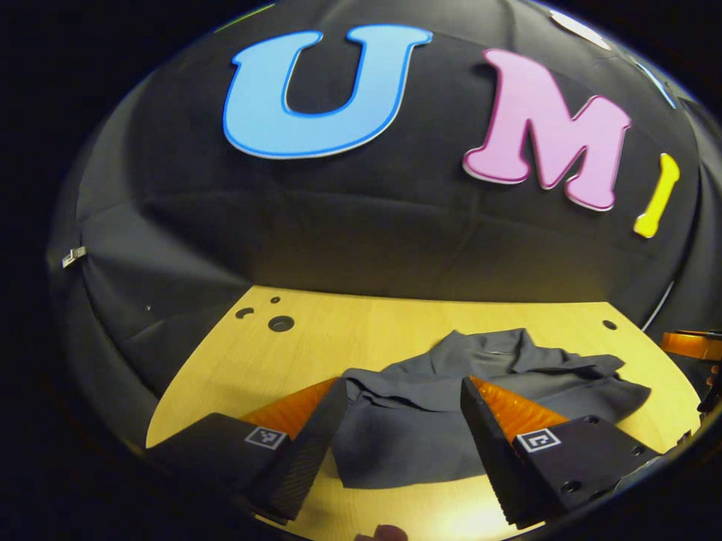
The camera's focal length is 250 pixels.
**Which has more distance from the camera: the dark grey garment at pixel (452, 391) or the wooden table at pixel (347, 330)?
[A] the wooden table [B] the dark grey garment**
A

**Tell me which of the spot at pixel (577, 225) and the spot at pixel (570, 273) is more distant from the lens.
[A] the spot at pixel (570, 273) [B] the spot at pixel (577, 225)**
A

**Measure how far the dark grey garment at pixel (452, 391) and the spot at pixel (584, 374) are from each other.
[A] 0.255 m [B] 0.117 m**
A

**From this vantage point, how far off is the spot at pixel (584, 374)?
[A] 0.700 m [B] 0.410 m [C] 1.193 m [D] 0.241 m**
D

**Length of the straight line joining the wooden table at pixel (347, 330) and the spot at pixel (506, 185)?
[A] 0.402 m [B] 0.566 m**
A

